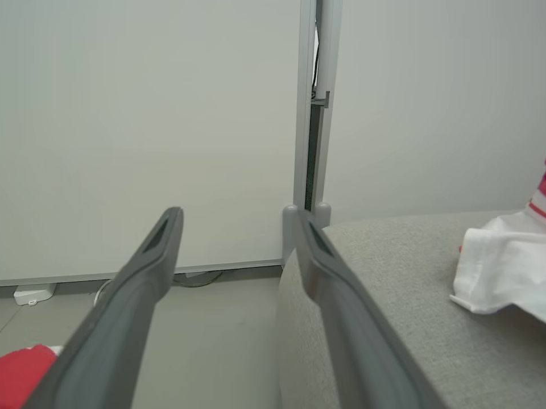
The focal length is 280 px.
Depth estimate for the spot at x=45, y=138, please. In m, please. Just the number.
0.525

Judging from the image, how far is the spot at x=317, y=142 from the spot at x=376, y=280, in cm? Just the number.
41.1

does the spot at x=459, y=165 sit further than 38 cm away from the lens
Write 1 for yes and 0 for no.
1

